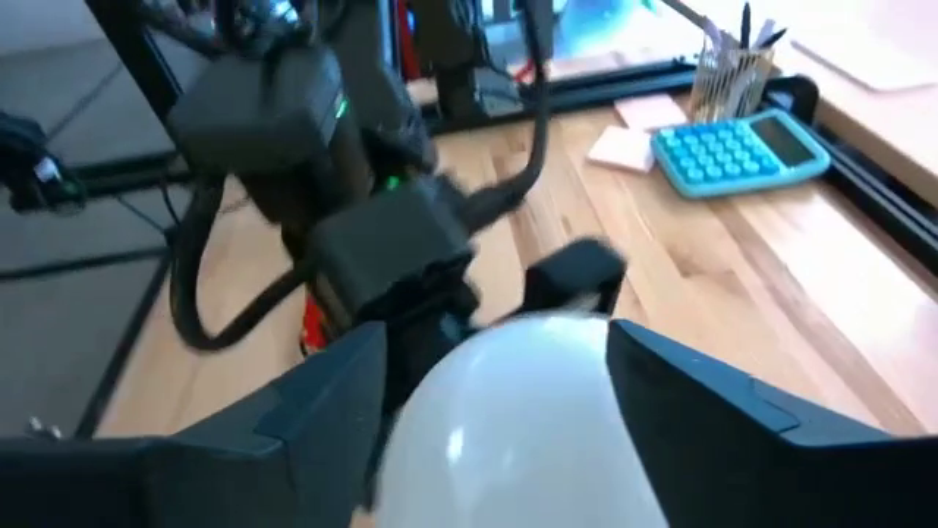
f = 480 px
(1) Quick question, how long is the teal calculator located at (754, 153)? Measure in metres.
Solution: About 0.163 m.
(2) Could you estimate how far the teal calculator located at (754, 153) is from the camera? Measure in metres.
Solution: About 0.503 m.
